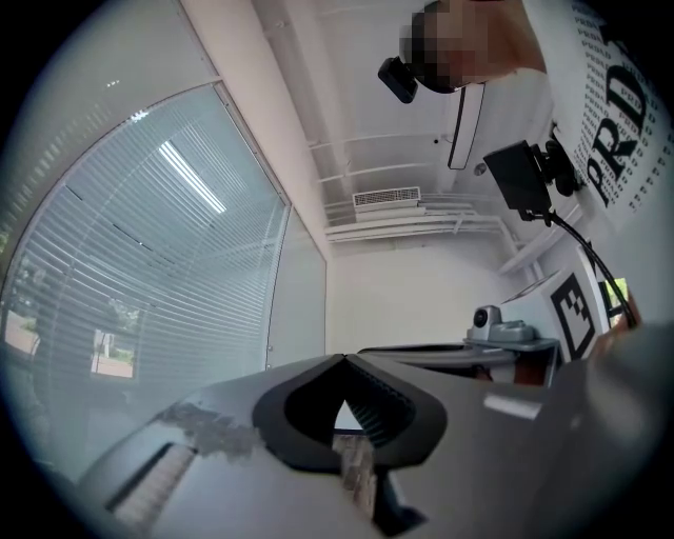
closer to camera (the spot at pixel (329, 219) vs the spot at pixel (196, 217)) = The spot at pixel (196, 217).
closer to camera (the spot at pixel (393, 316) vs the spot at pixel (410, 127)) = The spot at pixel (410, 127).
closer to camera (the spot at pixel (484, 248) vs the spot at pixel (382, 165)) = The spot at pixel (382, 165).
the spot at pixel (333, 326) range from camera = 2.28 m.
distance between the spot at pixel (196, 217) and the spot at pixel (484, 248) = 4.08 m.
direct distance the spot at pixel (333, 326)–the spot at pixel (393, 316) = 0.92 m.
